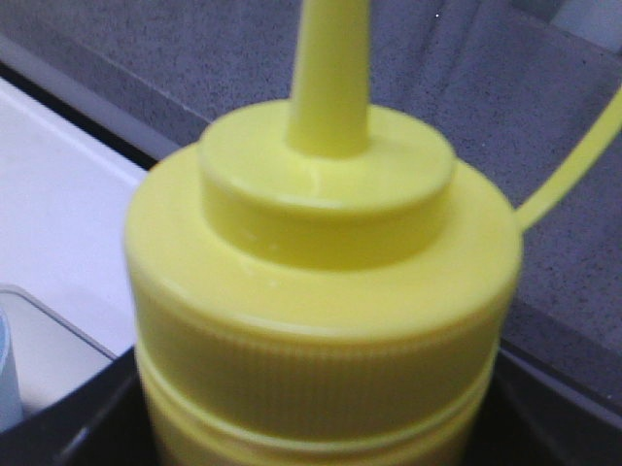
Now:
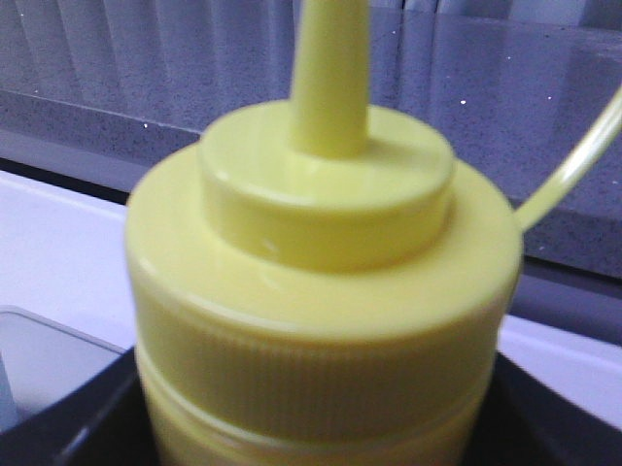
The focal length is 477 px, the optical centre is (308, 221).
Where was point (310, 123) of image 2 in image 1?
moved
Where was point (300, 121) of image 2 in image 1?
moved
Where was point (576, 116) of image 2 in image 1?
[583, 191]
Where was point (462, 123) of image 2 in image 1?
hidden
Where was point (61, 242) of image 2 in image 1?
[62, 191]
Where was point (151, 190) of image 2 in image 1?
moved
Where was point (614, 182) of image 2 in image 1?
[595, 291]
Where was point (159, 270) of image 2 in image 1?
moved
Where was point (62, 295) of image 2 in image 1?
[59, 258]
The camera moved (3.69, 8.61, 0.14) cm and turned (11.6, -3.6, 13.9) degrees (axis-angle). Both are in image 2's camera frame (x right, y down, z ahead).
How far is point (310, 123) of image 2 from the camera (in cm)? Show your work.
Same point in image 1: it moved, so can't triangulate
Estimated depth ≈ 6.7 cm
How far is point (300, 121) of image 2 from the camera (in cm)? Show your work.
Same point in image 1: it moved, so can't triangulate
Estimated depth ≈ 6.7 cm
